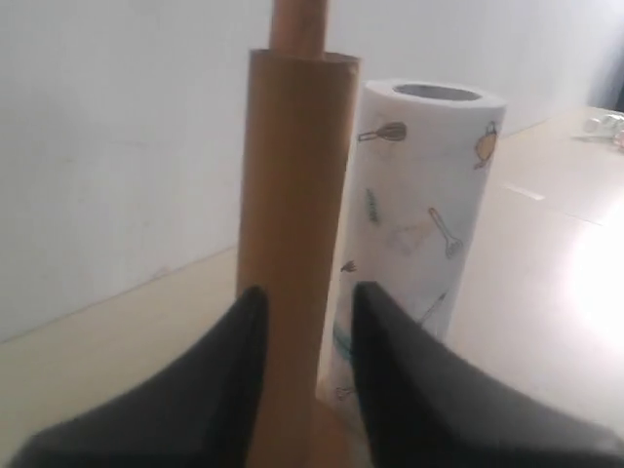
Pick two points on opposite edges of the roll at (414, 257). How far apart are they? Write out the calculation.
Actual size ≈ 7.3 cm
Edge pixels: (345, 246), (463, 265)
Size in the image = √((463 - 345)² + (265 - 246)²) = 120 px
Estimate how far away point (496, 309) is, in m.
0.511
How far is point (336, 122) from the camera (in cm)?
20.0
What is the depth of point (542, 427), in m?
0.058
